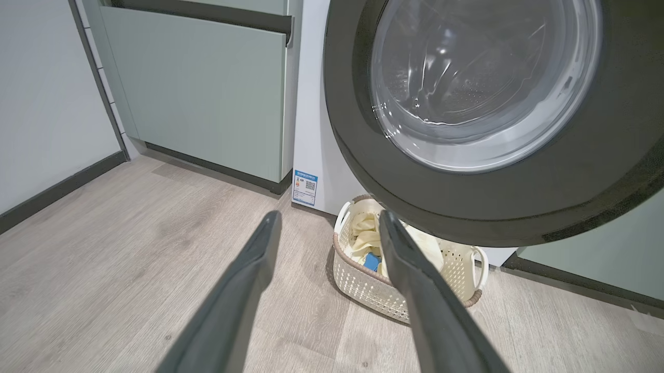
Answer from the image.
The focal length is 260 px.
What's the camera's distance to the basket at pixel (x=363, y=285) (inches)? Approximately 19.6 inches.
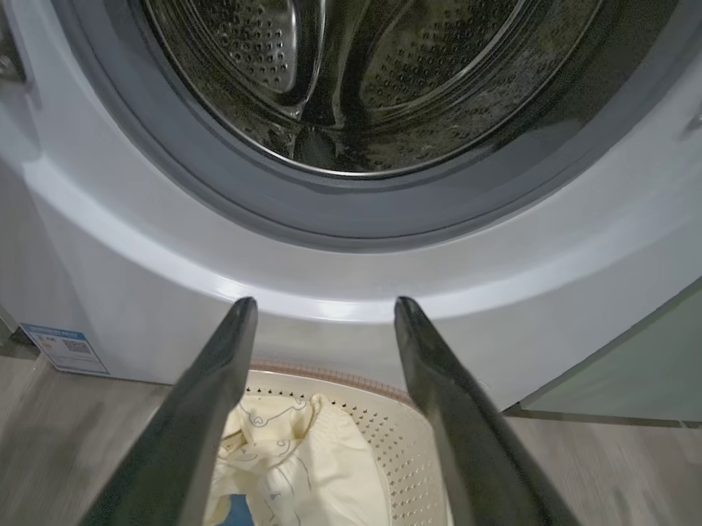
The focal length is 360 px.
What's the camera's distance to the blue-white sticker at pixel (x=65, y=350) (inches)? Approximately 15.3 inches.
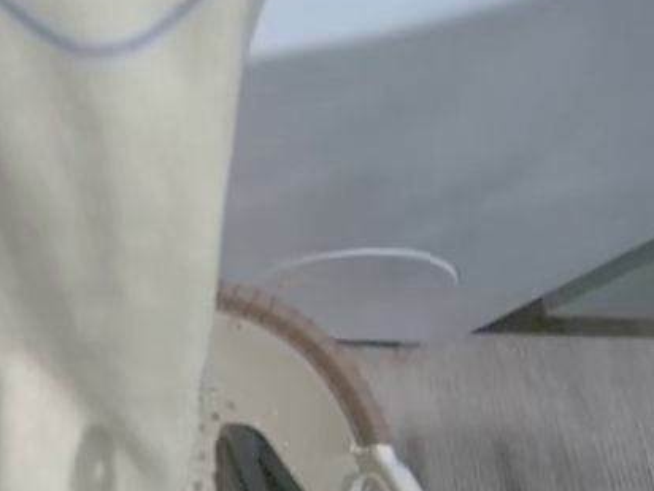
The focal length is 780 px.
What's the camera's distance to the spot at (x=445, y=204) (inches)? Approximately 12.2 inches.
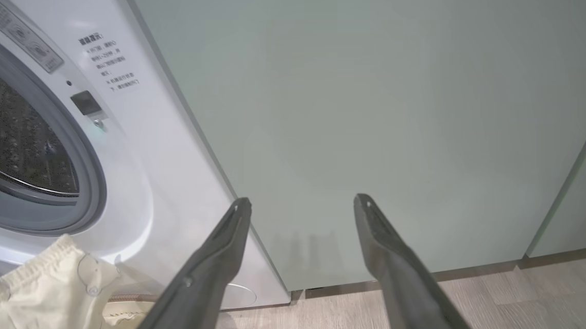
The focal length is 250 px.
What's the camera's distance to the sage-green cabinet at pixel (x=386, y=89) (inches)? Approximately 8.9 inches.
